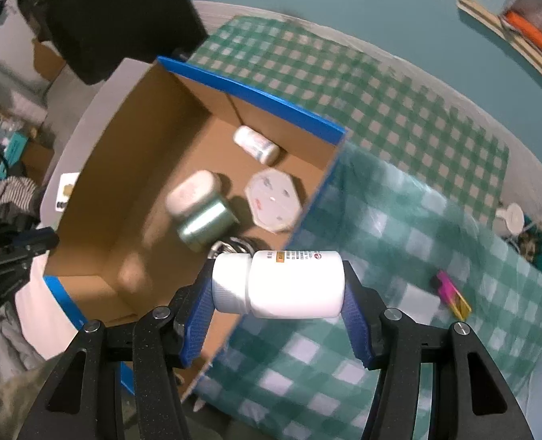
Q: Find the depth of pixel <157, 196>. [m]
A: Approx. 0.313 m
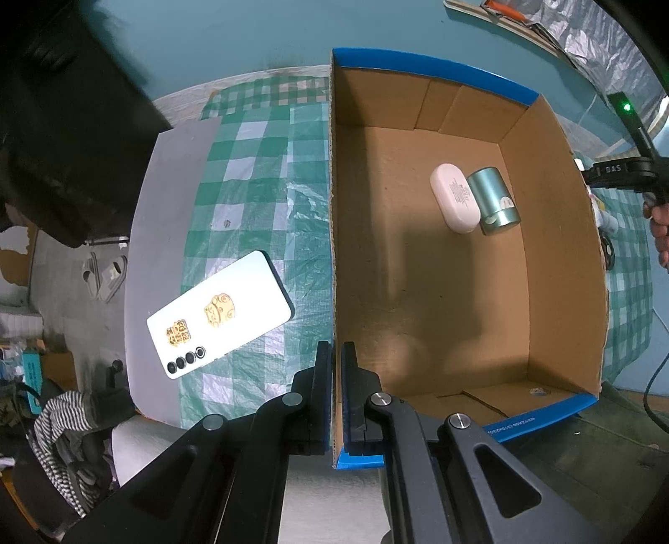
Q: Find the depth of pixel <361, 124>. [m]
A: Approx. 0.259 m
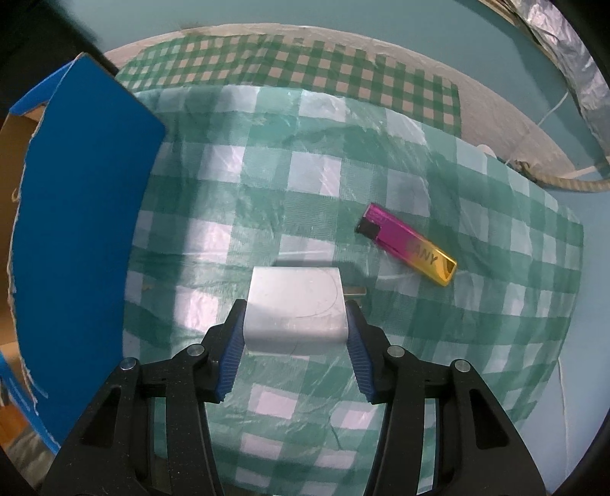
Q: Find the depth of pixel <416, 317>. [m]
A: Approx. 0.151 m
